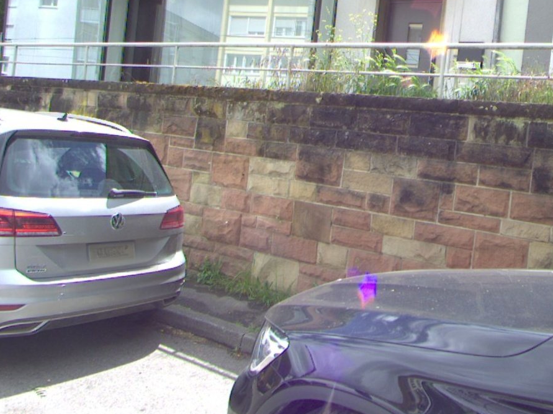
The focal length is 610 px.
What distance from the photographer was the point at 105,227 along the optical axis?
421 cm

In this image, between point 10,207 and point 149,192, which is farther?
point 149,192

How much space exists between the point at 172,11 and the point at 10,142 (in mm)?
7997

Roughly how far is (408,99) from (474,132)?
633 millimetres

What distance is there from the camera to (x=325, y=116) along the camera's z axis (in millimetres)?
5219

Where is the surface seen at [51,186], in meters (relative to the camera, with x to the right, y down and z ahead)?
(-1.34, -0.13, 4.02)

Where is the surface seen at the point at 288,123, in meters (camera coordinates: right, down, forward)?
(0.13, -0.72, 5.50)

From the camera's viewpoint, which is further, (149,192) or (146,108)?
(146,108)

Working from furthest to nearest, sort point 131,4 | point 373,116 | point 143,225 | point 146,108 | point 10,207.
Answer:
point 131,4 → point 146,108 → point 373,116 → point 143,225 → point 10,207

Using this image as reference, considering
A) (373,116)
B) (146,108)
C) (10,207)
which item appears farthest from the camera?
(146,108)

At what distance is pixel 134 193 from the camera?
4.45 metres

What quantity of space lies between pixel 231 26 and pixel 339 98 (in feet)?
21.1

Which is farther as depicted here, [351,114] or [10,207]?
[351,114]

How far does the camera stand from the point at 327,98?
5210 millimetres

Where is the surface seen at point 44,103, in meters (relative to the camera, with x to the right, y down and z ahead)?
(-2.75, -1.22, 7.96)

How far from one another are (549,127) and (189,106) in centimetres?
363

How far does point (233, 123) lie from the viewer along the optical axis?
5.95m

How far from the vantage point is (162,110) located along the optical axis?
258 inches

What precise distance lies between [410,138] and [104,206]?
2258 mm

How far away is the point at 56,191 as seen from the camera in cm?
404

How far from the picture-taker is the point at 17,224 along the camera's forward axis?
3903 mm

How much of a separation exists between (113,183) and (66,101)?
378cm

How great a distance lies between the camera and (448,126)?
14.8 ft
